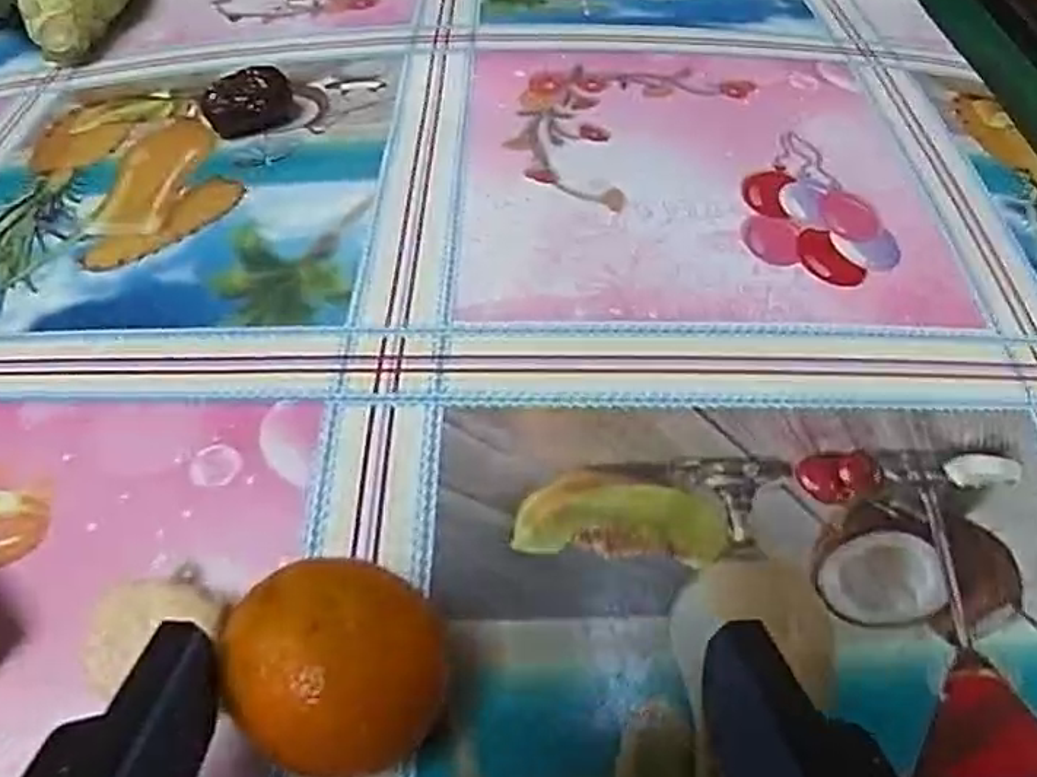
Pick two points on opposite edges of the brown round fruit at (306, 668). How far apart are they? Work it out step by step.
Actual size ≈ 3.0 cm
Endpoints: (222, 668), (445, 668)
Size in the image = 445 - 222 = 223 px
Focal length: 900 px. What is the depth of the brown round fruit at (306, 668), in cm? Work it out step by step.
Distance = focal length · actual size / size in the image = 900 · 3.0 / 223 = 12.1 cm
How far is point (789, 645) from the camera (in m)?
0.134
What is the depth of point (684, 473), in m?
0.158
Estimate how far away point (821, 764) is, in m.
0.079
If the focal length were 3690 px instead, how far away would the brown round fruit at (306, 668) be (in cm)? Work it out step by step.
Distance = focal length · actual size / size in the image = 3690 · 3.0 / 223 = 49.6 cm
